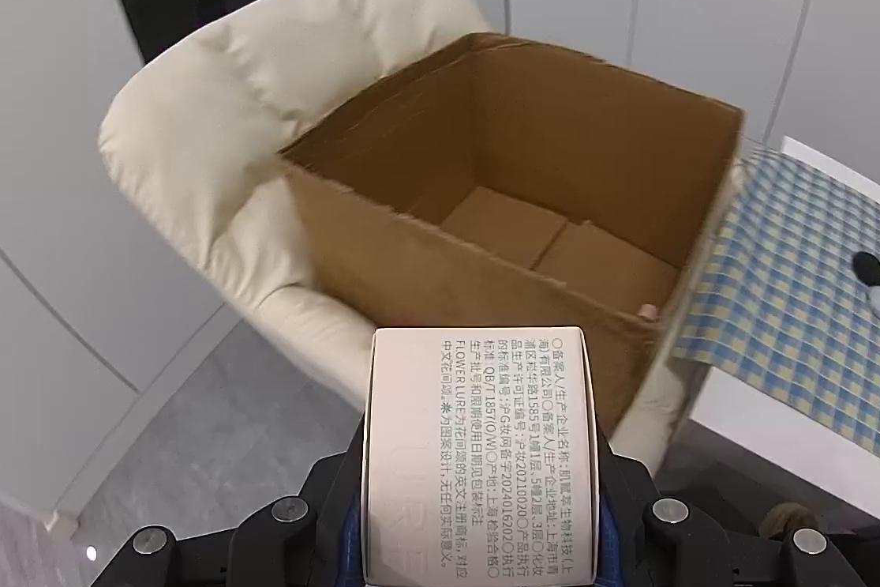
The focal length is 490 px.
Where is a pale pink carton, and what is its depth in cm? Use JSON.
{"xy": [480, 457], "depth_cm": 8.3}
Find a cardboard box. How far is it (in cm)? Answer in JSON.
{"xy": [503, 205], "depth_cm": 61.0}
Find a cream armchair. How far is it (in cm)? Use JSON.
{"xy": [259, 133], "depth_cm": 42.6}
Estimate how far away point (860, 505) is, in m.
0.315
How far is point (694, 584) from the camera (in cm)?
5.6
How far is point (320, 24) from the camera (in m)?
0.470
